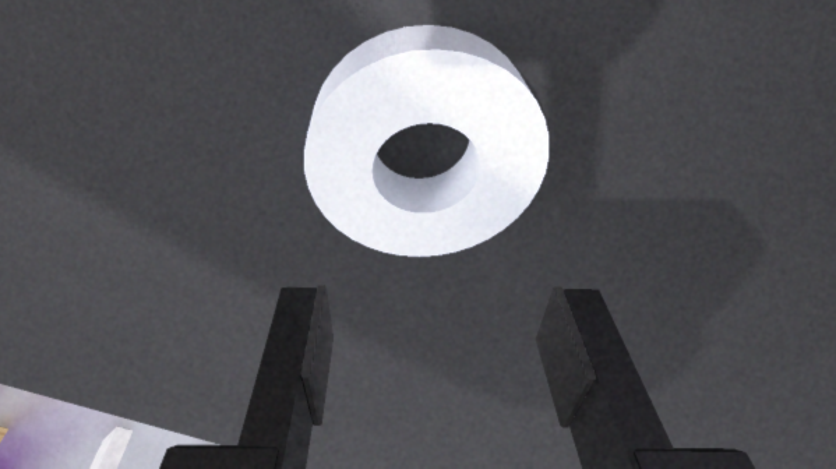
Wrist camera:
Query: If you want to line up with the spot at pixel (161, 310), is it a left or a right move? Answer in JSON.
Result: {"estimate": "left"}
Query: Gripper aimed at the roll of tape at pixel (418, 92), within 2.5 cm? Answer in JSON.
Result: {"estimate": false}
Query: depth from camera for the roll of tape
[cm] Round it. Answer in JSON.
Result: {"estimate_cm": 11}
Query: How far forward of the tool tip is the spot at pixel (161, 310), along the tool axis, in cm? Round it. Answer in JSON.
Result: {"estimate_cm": 6}
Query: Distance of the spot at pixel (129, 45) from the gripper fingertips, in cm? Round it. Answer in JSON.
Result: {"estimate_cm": 11}
